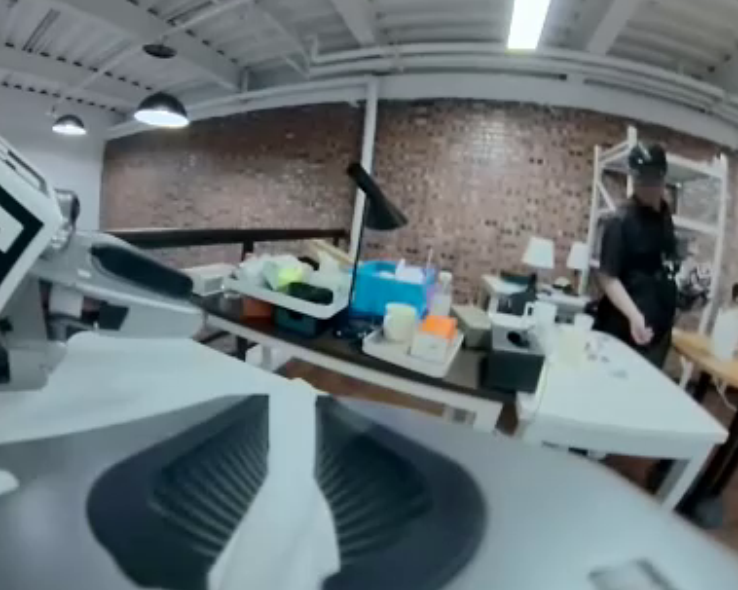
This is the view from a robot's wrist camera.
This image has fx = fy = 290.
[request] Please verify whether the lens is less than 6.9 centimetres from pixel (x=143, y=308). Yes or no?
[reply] no
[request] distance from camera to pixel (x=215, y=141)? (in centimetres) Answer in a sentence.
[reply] Pixel (x=215, y=141) sits 323.3 centimetres from the camera.
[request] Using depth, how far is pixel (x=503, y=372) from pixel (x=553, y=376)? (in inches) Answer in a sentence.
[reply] distance from pixel (x=503, y=372) to pixel (x=553, y=376) is roughly 8.9 inches
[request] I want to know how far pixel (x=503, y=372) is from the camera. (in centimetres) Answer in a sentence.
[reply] The distance from the camera to pixel (x=503, y=372) is 67.9 centimetres.
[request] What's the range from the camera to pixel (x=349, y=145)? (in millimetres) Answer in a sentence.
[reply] Looking through the camera, pixel (x=349, y=145) is about 2832 millimetres away.
